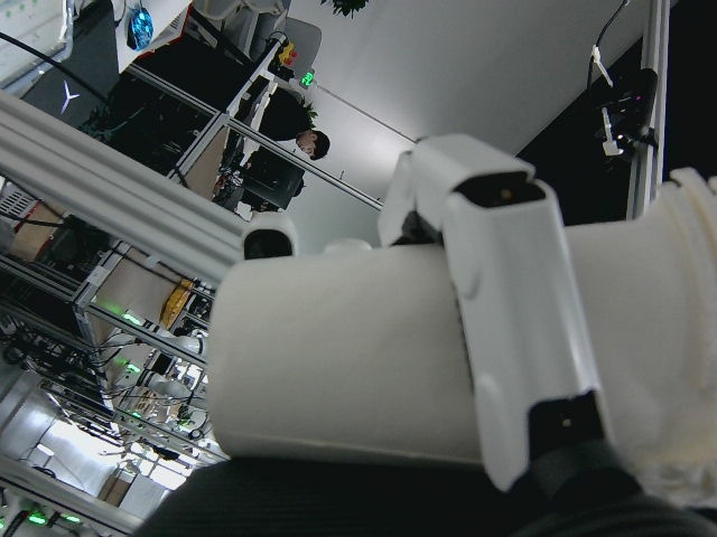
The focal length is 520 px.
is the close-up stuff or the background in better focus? background is sharper
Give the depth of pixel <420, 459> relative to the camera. approx. 9.8 cm
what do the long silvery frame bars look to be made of metal, probably aluminium
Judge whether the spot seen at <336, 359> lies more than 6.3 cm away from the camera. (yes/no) yes
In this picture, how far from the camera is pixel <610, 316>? approx. 9.7 cm
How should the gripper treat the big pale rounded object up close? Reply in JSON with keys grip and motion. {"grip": "gentle, just enough to avoid slipping", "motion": "slow and smooth"}
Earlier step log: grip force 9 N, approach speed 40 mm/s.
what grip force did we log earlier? The logged grip force was 9 N.
